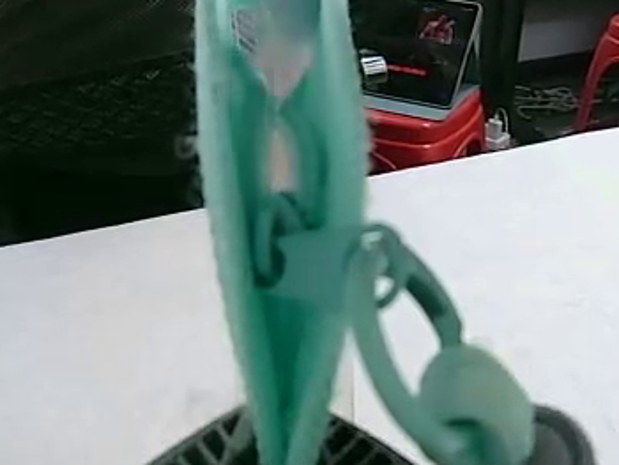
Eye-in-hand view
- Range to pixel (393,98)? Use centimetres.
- about 144.1 cm
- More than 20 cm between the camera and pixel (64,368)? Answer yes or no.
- yes
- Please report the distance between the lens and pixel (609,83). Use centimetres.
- about 267.5 cm
